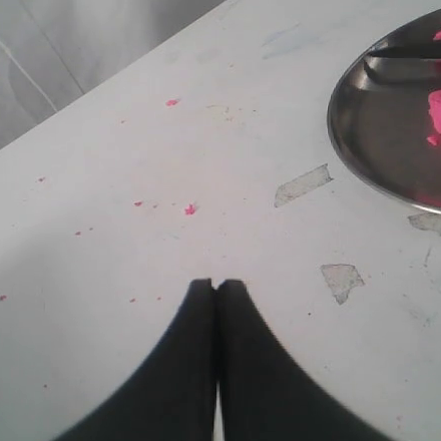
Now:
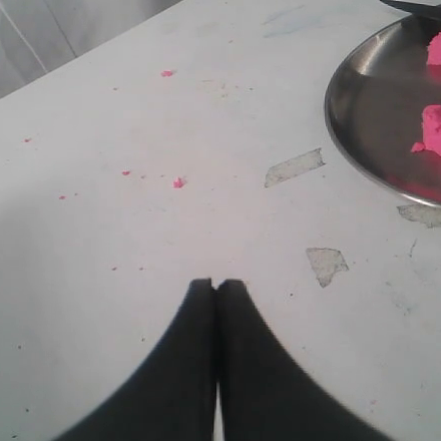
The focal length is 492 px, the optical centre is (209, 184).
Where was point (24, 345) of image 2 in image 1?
[49, 383]
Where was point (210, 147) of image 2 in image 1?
[219, 172]
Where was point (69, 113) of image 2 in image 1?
[80, 150]
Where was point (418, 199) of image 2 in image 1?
[427, 208]
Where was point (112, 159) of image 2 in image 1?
[124, 192]
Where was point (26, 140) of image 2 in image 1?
[40, 179]
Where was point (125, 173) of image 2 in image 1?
[137, 204]
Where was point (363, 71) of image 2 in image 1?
[362, 85]
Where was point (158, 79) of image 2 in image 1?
[164, 109]
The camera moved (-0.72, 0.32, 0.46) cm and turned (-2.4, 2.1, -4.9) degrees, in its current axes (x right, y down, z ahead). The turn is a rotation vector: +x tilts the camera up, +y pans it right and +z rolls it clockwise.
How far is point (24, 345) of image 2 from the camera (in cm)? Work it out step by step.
Same point in image 1: (49, 383)
Lens distortion: small
Corrected for the turn = (49, 383) rotated by (2.4, -2.1, 4.9) degrees = (16, 347)
Parallax in x = 16 - 24 = -8 px, too small to triangulate
Depth by eye ≈ 32.7 cm
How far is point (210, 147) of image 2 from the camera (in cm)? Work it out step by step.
Same point in image 1: (219, 172)
Lens distortion: small
Corrected for the turn = (219, 172) rotated by (2.4, -2.1, 4.9) degrees = (203, 152)
Parallax in x = 203 - 210 = -7 px, too small to triangulate
Depth by eye ≈ 42.6 cm
